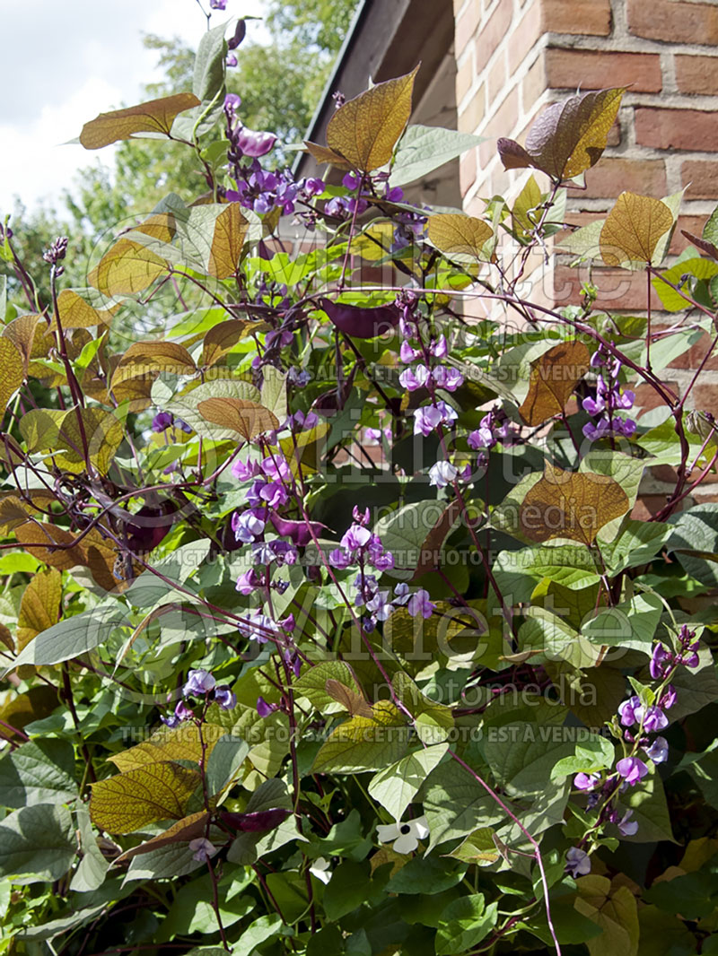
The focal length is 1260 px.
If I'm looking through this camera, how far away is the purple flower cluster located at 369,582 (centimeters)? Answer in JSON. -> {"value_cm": 117.1}
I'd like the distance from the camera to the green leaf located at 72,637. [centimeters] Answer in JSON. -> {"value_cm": 116.0}
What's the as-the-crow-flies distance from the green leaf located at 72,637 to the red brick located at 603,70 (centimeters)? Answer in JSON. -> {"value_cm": 111.6}
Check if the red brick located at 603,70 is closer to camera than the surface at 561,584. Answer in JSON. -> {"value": false}
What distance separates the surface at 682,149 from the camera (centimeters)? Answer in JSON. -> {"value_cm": 178.5}
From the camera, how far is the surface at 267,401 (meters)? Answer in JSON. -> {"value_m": 1.174}
